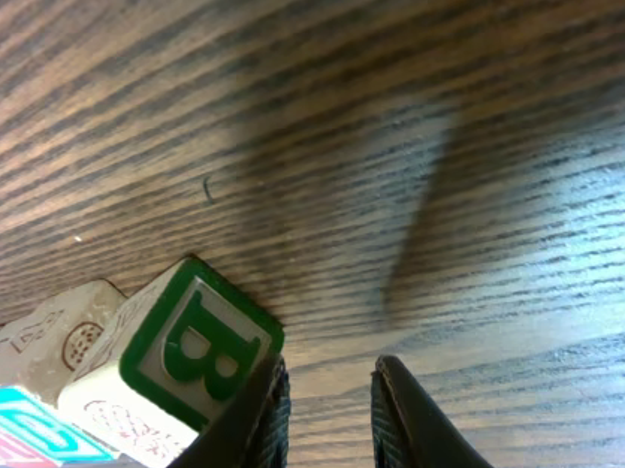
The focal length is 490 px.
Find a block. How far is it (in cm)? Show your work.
Position in the image: (190, 335)
Edge pixels: (98, 436), (238, 288)
Size in the image = √((238 − 98)² + (436 − 288)²) = 204 px
True size ≈ 4.3 cm
Depth = focal length × true size / size in the image = 490 × 4.3 / 204 = 10.3 cm
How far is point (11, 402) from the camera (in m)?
0.109
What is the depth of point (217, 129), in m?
0.080
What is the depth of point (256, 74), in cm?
7.2
